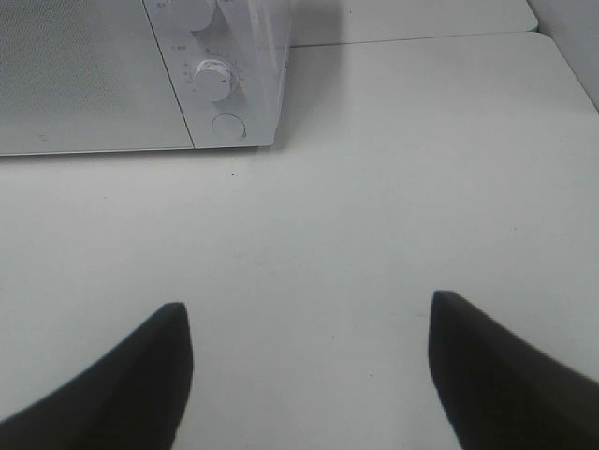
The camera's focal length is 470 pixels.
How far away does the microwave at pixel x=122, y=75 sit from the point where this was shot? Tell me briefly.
I'd estimate 46.3 cm.

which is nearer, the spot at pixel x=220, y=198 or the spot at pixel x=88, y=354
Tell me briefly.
Looks like the spot at pixel x=88, y=354.

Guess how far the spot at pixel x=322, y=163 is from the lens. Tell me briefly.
Looks like 53.0 cm.

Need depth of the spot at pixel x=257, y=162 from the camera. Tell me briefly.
Somewhere near 54.0 cm.

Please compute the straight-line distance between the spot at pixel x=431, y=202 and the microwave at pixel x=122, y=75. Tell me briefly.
Around 33.3 cm.

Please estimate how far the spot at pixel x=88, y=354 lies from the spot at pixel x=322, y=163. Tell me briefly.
Straight line: 29.8 cm.

